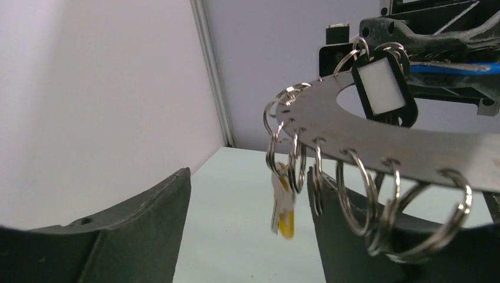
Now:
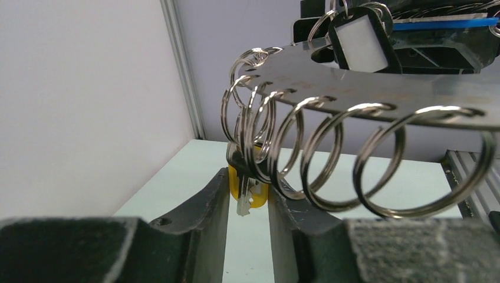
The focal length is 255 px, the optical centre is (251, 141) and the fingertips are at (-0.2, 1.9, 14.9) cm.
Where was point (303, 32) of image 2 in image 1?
[328, 61]
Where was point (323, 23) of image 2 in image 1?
[347, 61]
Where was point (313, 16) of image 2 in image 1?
[338, 43]
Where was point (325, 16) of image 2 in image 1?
[349, 55]
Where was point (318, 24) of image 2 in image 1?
[343, 62]
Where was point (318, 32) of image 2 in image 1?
[343, 68]
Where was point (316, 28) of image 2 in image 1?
[342, 65]
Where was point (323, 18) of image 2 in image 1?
[348, 57]
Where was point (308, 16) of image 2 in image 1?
[333, 42]
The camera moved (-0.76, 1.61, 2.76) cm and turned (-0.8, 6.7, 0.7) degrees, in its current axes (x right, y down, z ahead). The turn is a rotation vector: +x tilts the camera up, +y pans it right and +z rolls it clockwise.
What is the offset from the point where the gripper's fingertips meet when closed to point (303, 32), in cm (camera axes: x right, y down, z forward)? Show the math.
Match in image 1: (328, 61)
Lens distortion: small
With the camera's turn undone = (328, 61) rotated by (0.8, -6.7, -0.7) degrees = (296, 59)
Shift in y = 59 − 32 = 27 px
Pixels from centre = 59 − 141 = -82 px
Depth = (focal length × move down − pixels from centre × move ahead) / shift = (255 × 1.61 − (-82) × 2.76) / 27 = (410.55 − (-226.32)) / 27 = 636.87 / 27 = 23.6 cm
Right of the camera = (x − centre x) × depth / focal length = (303 − 251) × 23.6 / 255 = 4.8 cm
Down from the camera = (y − centre y) × depth / focal length = (32 − 141) × 23.6 / 255 = -10.1 cm
Offset = (right, down, depth) − fingertips = (4.8, -10.1, 23.6) − (-0.2, 1.9, 14.9) = (5.0, -12.0, 8.7) cm
Is that point where the fingertips would close? no
